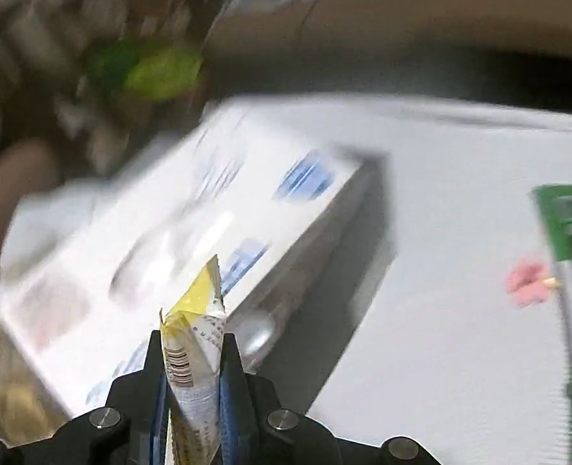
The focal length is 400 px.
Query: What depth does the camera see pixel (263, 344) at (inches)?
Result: approx. 8.4 in
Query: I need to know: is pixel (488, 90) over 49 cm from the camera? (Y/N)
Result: Y
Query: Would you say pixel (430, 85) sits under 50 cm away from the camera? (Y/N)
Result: N
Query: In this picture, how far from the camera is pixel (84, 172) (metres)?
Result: approx. 0.935 m
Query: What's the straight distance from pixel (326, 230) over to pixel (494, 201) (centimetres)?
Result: approx. 23.2 cm
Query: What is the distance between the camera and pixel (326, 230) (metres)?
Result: approx. 0.258 m
